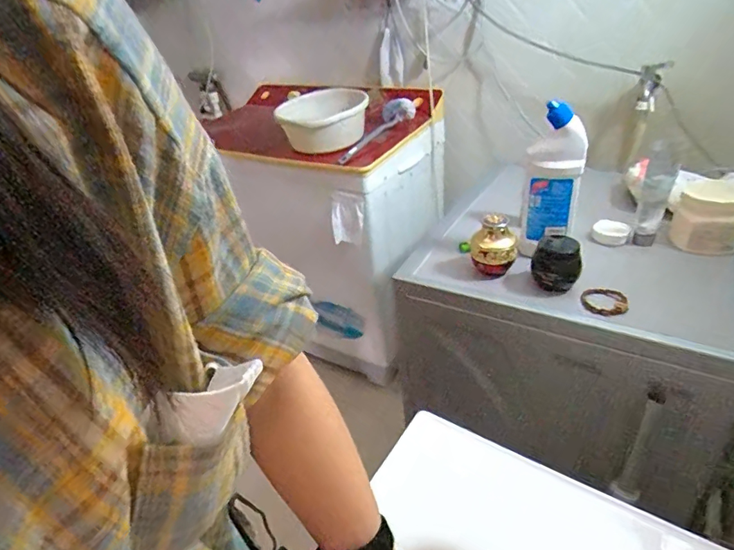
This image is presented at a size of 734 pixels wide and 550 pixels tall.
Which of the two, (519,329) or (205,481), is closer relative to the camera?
(205,481)

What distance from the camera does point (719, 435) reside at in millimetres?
596

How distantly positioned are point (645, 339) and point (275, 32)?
4.742 feet

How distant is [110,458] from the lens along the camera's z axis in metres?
0.185

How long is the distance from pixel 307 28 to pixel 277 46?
172 mm

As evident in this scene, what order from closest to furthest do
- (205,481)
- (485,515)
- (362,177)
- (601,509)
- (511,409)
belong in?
(205,481), (601,509), (485,515), (511,409), (362,177)

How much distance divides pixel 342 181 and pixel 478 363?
626 mm

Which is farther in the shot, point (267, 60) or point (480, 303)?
point (267, 60)

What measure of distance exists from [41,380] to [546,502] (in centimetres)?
52.6

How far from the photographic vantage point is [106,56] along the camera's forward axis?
0.612ft

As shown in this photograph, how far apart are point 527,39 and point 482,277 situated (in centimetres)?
63.8

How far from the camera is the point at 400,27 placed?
121.3 cm

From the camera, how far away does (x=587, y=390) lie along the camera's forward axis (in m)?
0.664

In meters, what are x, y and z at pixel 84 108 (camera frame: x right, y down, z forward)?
(-0.111, -0.065, 0.179)

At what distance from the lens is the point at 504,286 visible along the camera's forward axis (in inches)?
27.97

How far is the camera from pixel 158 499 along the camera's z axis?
228 millimetres

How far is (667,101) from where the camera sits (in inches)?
41.47

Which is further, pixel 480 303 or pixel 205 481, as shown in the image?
pixel 480 303

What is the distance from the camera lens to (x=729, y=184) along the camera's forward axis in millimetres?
807

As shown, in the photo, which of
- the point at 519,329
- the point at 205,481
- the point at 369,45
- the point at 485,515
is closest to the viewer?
the point at 205,481

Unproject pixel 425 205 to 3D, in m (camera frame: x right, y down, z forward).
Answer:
(0.172, -0.207, 1.346)

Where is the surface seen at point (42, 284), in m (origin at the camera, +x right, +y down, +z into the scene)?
(-0.130, 0.004, 0.182)

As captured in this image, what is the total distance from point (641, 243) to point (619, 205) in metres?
0.144
